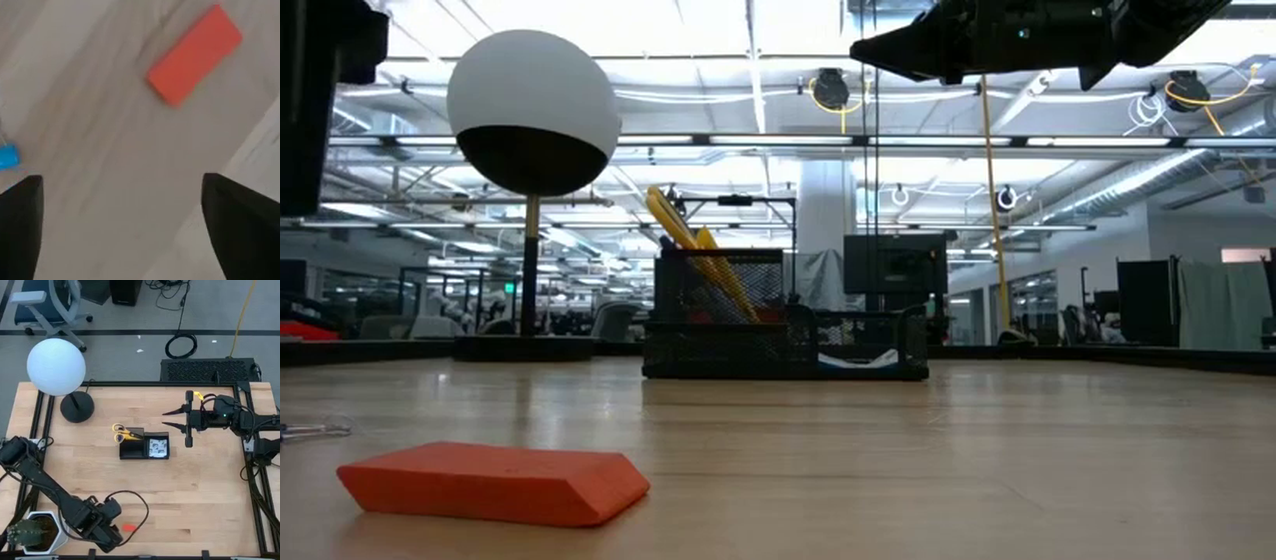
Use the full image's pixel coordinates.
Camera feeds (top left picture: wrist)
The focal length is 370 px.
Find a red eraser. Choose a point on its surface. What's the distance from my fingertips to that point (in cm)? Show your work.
Where the fingertips would meet: at (120, 186), depth ~ 11.0 cm
Red eraser: at (195, 52), depth ~ 16.6 cm
Forward = object depth - fingertip depth = 16.6 - 11.0 = 5.6 cm
Right of the fingertips ~ 3.9 cm
Down from the fingertips ~ -5.0 cm
Distance = sqrt(forward**2 + right**2 + down**2) = sqrt(5.6**2 + 3.9**2 + (-5.0)**2) = 8.5 cm
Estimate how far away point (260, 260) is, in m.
0.08
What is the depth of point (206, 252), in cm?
18.5
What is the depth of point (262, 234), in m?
0.07
